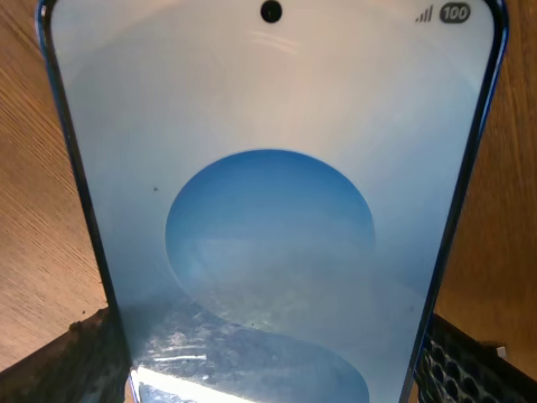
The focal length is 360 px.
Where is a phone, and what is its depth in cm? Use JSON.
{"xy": [272, 119], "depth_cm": 6.8}
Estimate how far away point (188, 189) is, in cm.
7.5
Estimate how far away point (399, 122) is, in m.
0.07
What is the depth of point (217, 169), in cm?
7.3
